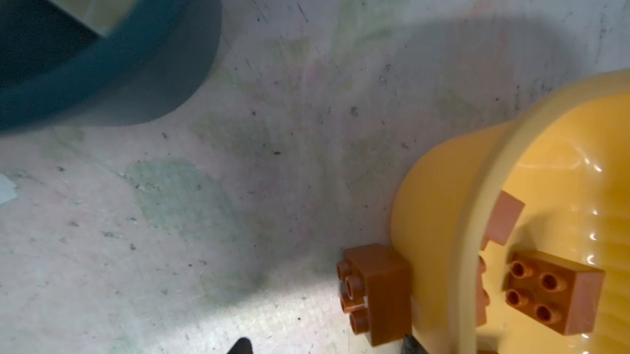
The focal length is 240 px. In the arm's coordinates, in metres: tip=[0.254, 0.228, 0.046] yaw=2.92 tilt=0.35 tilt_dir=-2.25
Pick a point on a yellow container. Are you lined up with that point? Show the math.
Yellow container: pixel (576, 159)
Going straight down, the gripper lands at: (309, 301)
Gap right in the picture ≈ 0.162 m
Gap up in the picture ≈ 0.069 m
Picture right, in the arm's axes = (cos(yaw), sin(yaw)) = (cos(2.92), sin(2.92)) = (-0.976, 0.220)
Picture up, in the arm's axes = (-sin(yaw), cos(yaw)) = (-0.220, -0.976)
Move = gap right × picture right + gap up × picture up = 0.162 × (-0.976, 0.220) + 0.069 × (-0.220, -0.976) = (-0.173, -0.032) m
New position = tip + move = (0.254, 0.228) + (-0.173, -0.032) = (0.081, 0.196) m
Distance to move = √((-0.173)² + (-0.032)²) = 0.176 m
Lined up (within 0.02 m)? 0.176 ≥ 0.02, so no
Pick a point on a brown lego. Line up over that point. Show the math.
Brown lego: pixel (554, 287)
Going straight down, the gripper lands at: (309, 301)
Gap right in the picture ≈ 0.122 m
Gap up in the picture ≈ 0.008 m
Picture right, in the arm's axes = (cos(yaw), sin(yaw)) = (cos(2.92), sin(2.92)) = (-0.976, 0.220)
Picture up, in the arm's axes = (-sin(yaw), cos(yaw)) = (-0.220, -0.976)
Move = gap right × picture right + gap up × picture up = 0.122 × (-0.976, 0.220) + 0.008 × (-0.220, -0.976) = (-0.121, 0.019) m
New position = tip + move = (0.254, 0.228) + (-0.121, 0.019) = (0.133, 0.247) m
Distance to move = √((-0.121)² + 0.019²) = 0.122 m
Lined up before moving (within 0.02 m)? 0.122 ≥ 0.02, so no
